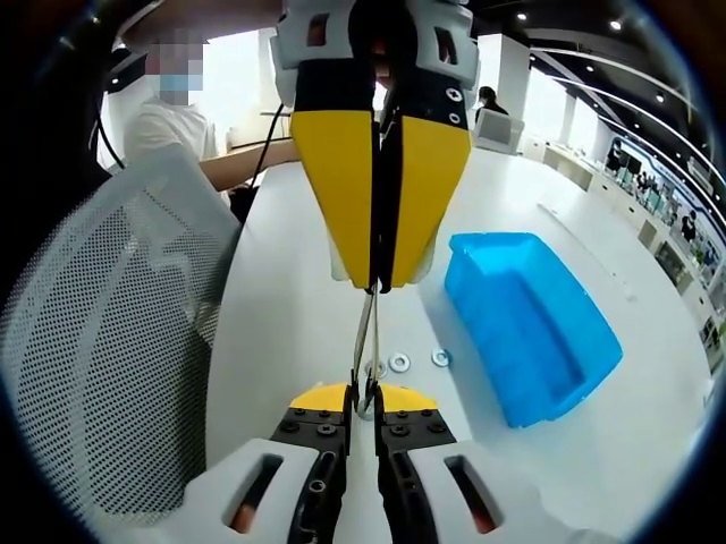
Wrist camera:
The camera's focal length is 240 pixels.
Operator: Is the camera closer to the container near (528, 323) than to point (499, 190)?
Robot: yes
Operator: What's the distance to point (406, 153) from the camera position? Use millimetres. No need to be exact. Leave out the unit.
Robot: 55
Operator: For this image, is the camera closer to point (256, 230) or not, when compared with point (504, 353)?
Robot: no
